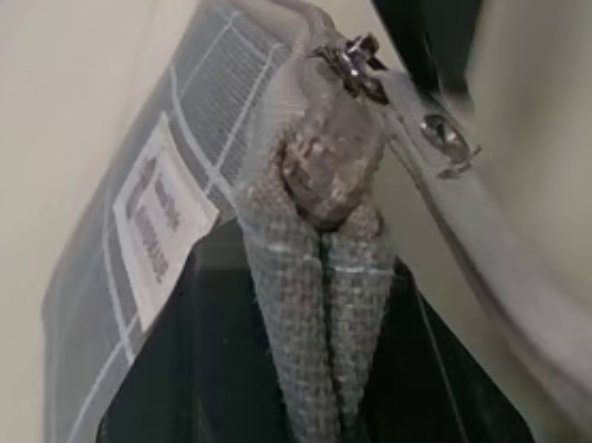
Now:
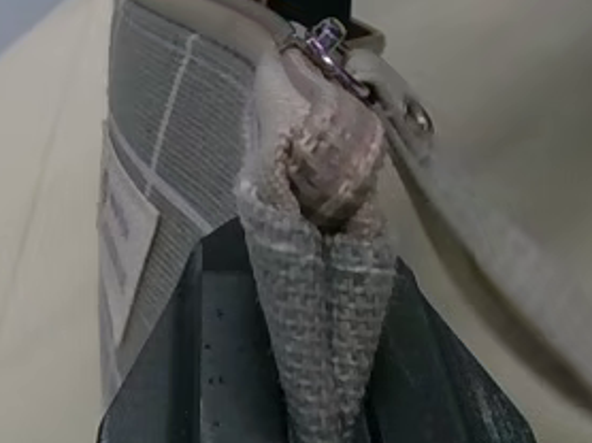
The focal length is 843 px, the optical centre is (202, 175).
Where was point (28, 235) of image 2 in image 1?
out of view
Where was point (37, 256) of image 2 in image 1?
[172, 13]
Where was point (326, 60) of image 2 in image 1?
on the gripper
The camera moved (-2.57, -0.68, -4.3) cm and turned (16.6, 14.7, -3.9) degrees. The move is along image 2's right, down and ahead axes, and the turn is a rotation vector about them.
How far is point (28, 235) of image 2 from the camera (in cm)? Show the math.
Same point in image 1: out of view, so can't triangulate
Estimated depth ≈ 41.2 cm
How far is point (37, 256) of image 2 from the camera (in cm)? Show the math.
Same point in image 1: (172, 13)
Lens distortion: small
Corrected for the turn = (172, 13) rotated by (-16.6, -14.7, 3.9) degrees = (-48, 250)
Parallax in x = -48 - 37 = -85 px
Pixels from centre = -48 - 202 = -250 px
Depth = (focal length × move right - pixels from centre × move ahead) / parallax = (843 × (-2.57) - (-250) × (-4.3)) / (-85) = (-2166.51 - 1075) / (-85) = -3241.51 / (-85) = 38.1 cm
